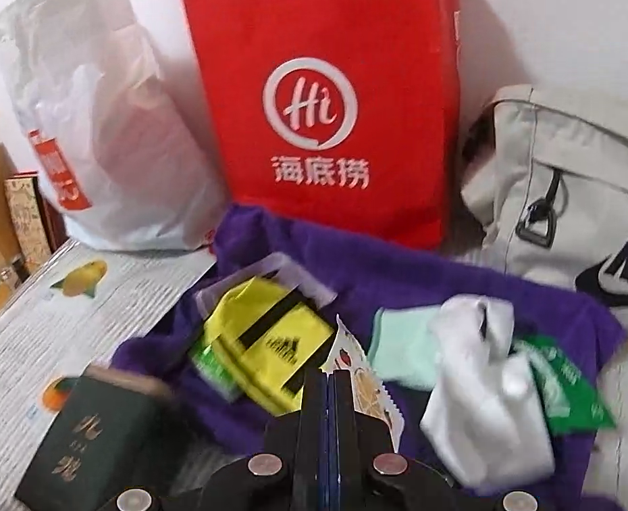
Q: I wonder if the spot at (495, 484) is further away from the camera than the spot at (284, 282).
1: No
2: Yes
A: 1
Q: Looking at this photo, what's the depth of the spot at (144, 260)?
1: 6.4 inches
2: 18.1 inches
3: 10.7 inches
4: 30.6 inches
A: 2
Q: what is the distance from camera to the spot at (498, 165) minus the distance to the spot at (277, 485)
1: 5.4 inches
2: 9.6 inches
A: 2
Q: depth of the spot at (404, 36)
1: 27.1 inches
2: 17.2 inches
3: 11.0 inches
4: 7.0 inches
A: 3
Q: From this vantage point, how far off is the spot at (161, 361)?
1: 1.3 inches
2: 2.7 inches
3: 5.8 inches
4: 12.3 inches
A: 4
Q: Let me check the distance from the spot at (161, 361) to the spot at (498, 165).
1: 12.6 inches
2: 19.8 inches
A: 1
